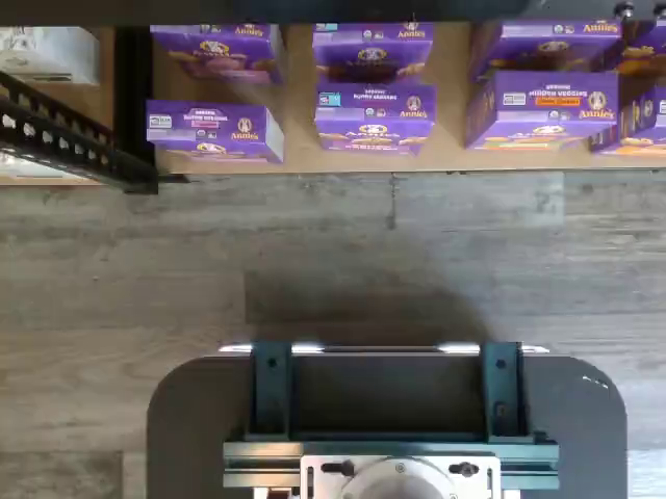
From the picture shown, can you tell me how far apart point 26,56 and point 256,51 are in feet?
0.92

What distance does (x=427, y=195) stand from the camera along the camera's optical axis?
1.00 metres

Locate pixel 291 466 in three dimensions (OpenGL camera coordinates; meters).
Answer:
(-0.048, -0.197, -0.603)

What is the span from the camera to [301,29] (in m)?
0.93

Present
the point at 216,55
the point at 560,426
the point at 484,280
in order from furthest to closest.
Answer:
the point at 484,280 > the point at 216,55 > the point at 560,426

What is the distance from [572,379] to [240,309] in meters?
0.54

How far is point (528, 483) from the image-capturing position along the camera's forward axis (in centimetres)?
60.1

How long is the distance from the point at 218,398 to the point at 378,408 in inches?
6.69

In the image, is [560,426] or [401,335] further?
[401,335]

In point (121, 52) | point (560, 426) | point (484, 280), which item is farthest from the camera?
point (484, 280)

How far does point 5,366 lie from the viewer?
1.02 m

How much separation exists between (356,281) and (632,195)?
45.1cm

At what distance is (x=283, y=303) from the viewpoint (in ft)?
3.30

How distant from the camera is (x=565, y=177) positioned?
0.99 meters

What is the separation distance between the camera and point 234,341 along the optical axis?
1009mm

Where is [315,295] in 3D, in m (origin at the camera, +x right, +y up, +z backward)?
(-0.042, -0.056, -1.004)

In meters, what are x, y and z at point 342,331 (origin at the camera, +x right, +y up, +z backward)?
(0.002, -0.113, -1.004)

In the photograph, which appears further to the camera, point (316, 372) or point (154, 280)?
point (154, 280)

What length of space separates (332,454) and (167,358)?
1.640 feet

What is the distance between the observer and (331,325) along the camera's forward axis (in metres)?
1.00

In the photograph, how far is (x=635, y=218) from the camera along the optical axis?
38.89 inches

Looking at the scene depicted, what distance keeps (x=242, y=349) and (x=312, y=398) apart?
0.323 ft

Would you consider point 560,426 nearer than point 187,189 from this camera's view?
Yes
